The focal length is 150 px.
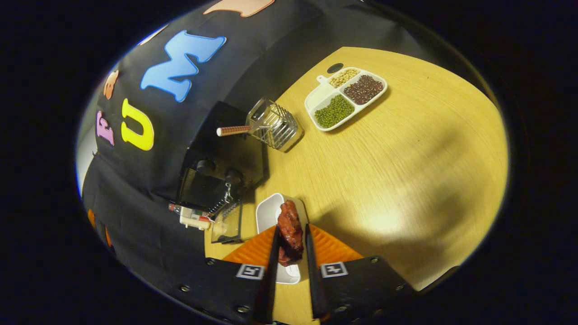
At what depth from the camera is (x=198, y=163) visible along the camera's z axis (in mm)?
244

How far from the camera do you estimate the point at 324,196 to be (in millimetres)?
199

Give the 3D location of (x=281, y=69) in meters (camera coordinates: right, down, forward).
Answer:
(-0.031, -0.379, 0.397)

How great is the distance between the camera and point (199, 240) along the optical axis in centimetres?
85.1

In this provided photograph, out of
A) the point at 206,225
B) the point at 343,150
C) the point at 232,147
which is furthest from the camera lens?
the point at 206,225

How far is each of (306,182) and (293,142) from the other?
10.5 cm

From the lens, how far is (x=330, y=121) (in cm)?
22.3

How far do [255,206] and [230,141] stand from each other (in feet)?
0.598

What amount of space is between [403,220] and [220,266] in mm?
168

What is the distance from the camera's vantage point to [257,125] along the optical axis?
0.260m

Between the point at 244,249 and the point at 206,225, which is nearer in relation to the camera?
the point at 244,249

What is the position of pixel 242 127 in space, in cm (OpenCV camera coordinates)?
(-8.7, -7.8, 24.5)

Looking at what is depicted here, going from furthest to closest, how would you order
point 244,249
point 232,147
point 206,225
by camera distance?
point 206,225 → point 232,147 → point 244,249

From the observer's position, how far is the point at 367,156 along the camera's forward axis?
167 mm

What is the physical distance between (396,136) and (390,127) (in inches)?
0.72

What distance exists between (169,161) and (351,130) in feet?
2.847

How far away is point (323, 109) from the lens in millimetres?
246

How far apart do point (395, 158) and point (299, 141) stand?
19.3 cm

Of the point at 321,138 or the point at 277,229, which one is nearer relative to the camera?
the point at 277,229

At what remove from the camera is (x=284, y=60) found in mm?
369

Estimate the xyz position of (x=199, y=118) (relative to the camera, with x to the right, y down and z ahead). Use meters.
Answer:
(-0.379, -0.225, 0.491)

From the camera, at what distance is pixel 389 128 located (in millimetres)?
151

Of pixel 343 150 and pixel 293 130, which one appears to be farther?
pixel 293 130
